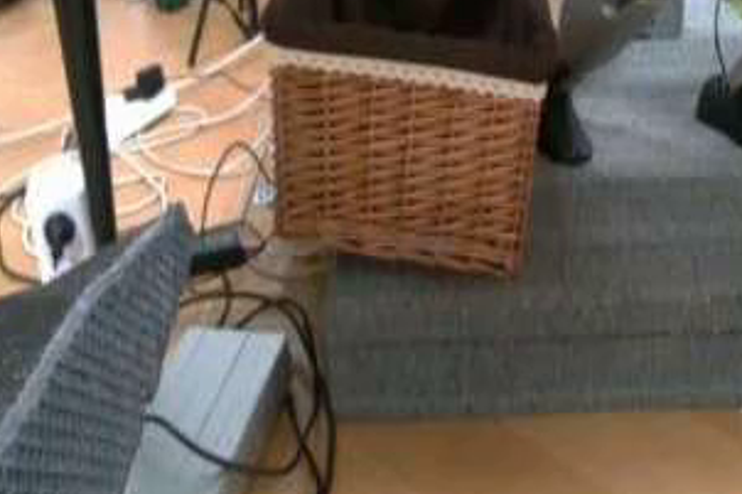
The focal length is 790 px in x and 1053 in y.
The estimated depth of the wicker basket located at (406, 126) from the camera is 870 millimeters.
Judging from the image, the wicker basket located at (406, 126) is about 292 millimeters long.
